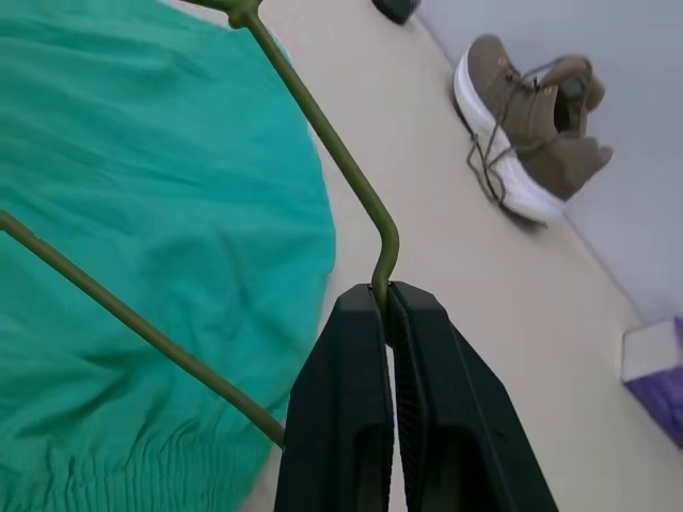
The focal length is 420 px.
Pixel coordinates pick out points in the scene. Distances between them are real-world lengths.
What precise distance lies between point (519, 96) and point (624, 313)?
12.89 inches

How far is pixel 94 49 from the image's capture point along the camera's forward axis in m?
0.237

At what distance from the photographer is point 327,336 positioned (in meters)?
0.080

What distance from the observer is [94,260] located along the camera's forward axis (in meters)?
0.175

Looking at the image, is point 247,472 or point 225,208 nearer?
point 247,472

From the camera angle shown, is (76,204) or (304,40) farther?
(304,40)

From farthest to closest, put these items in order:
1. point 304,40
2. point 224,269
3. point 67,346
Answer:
point 304,40, point 224,269, point 67,346

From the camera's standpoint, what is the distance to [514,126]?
0.483 meters

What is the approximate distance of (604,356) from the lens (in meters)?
0.468

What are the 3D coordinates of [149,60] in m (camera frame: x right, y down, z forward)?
(-0.115, -0.121, 0.258)

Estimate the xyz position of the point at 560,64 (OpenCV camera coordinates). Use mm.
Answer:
(244, -209, 453)

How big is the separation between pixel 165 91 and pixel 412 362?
24.8 cm

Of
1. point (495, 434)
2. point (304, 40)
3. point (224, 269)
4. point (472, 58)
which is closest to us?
point (495, 434)

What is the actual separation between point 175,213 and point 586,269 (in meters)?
0.539

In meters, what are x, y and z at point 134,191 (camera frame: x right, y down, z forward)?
(-0.099, -0.032, 0.207)

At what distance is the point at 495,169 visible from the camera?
1.591 feet

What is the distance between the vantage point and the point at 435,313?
3.19 inches

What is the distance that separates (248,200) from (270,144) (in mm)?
53

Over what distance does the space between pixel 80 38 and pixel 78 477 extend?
226mm

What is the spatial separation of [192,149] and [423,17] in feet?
1.798

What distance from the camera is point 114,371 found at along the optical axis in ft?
0.517

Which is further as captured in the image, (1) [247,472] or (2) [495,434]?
(1) [247,472]

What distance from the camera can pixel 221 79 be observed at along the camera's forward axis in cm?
29.1
